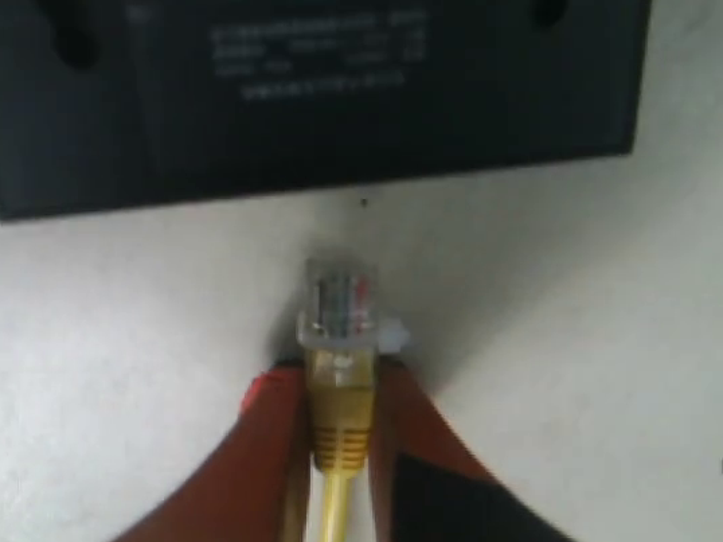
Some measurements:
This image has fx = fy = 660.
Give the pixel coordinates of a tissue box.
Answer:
Not in this picture.
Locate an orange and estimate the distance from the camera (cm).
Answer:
No orange visible.
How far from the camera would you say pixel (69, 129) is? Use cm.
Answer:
7.4 centimetres.
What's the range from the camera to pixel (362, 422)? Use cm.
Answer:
10.9 centimetres.
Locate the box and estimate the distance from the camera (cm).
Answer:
(311, 62), 7.5 centimetres
